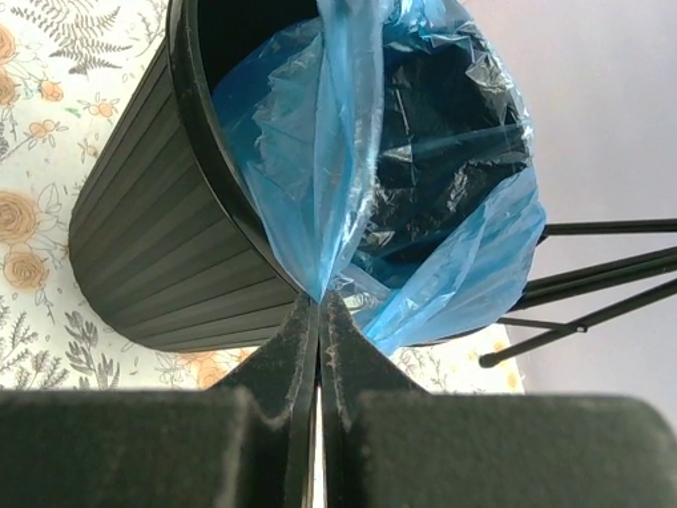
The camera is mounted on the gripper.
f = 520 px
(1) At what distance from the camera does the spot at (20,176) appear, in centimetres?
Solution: 38.8 cm from the camera.
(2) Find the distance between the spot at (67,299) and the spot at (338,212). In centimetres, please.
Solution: Around 32.4 cm.
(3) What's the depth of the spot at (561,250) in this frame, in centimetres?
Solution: It's about 70.7 cm away.
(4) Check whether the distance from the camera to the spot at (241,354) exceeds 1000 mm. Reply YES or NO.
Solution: NO
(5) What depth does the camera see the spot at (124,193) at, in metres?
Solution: Depth: 0.273 m.
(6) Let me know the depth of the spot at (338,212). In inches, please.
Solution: It's 5.6 in away.
